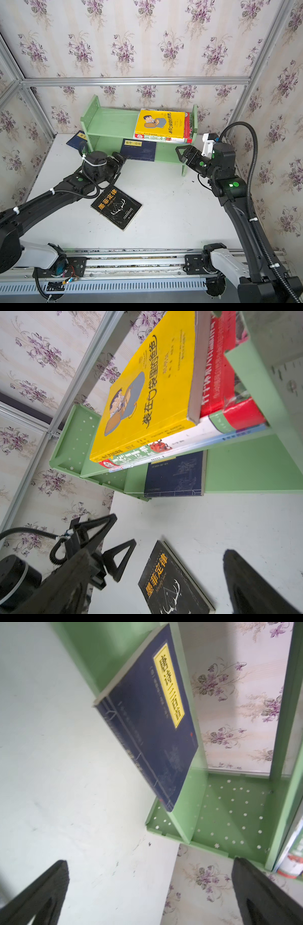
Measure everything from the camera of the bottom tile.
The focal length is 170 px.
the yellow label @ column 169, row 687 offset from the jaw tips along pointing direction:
7 inches
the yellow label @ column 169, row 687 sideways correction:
1 inch to the right
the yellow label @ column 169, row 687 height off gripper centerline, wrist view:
3 inches up
